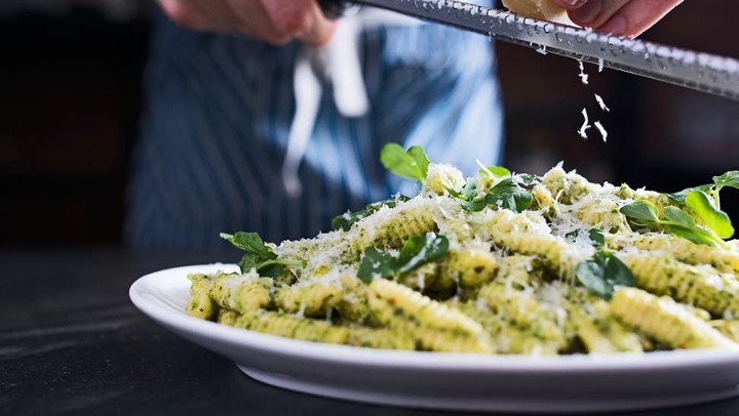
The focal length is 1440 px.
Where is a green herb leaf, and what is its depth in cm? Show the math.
Pixel: (404, 259)
Opposite edges: (357, 273), (448, 242)
Size in the image = √((448 - 357)² + (273 - 242)²) = 96 px
Actual size ≈ 3.8 cm
Depth = focal length · actual size / size in the image = 1440 · 3.8 / 96 = 57.0 cm
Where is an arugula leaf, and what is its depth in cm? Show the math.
Pixel: (670, 222)
Opposite edges: (621, 207), (723, 240)
Size in the image = √((723 - 621)² + (240 - 207)²) = 107 px
Actual size ≈ 4.6 cm
Depth = focal length · actual size / size in the image = 1440 · 4.6 / 107 = 61.9 cm
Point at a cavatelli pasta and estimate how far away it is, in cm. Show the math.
Pixel: (666, 321)
Opposite edges: (612, 298), (736, 348)
Size in the image = √((736 - 612)² + (348 - 298)²) = 134 px
Actual size ≈ 5.0 cm
Depth = focal length · actual size / size in the image = 1440 · 5.0 / 134 = 53.7 cm
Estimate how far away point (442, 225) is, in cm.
60.8
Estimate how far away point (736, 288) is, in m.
0.571
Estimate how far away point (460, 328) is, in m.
0.530
